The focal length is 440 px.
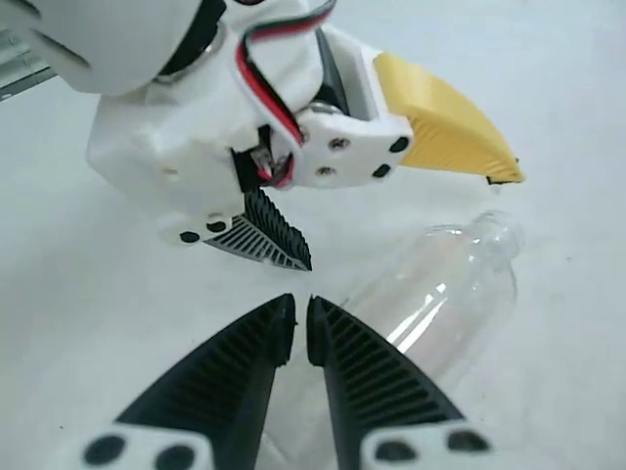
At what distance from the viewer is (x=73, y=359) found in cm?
20.9

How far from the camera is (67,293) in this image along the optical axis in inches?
9.23

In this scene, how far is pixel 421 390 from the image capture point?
9.2 cm

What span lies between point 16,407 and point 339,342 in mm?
171

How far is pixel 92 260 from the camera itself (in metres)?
0.247

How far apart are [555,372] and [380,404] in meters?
0.122

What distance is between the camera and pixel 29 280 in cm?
24.4

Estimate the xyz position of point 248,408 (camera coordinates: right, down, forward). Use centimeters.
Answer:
(-1.6, 3.8, 9.7)

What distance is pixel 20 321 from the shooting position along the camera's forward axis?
8.92 inches

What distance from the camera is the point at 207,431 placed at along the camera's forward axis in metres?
0.082

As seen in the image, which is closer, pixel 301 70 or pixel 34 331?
pixel 301 70

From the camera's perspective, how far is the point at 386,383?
3.75 inches

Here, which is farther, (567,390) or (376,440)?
(567,390)

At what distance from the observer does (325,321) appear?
0.403ft

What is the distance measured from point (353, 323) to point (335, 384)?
0.025 metres

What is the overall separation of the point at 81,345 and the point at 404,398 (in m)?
0.182

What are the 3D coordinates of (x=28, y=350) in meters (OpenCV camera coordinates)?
(-0.143, 0.056, 0.215)

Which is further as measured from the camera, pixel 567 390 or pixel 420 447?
pixel 567 390

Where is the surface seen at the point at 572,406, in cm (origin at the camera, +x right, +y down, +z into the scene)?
(9.5, 6.5, 16.8)

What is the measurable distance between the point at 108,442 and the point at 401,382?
0.057 meters

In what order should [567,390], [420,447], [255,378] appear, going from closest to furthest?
[420,447] < [255,378] < [567,390]

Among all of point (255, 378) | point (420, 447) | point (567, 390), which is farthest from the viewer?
point (567, 390)

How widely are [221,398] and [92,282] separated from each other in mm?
179
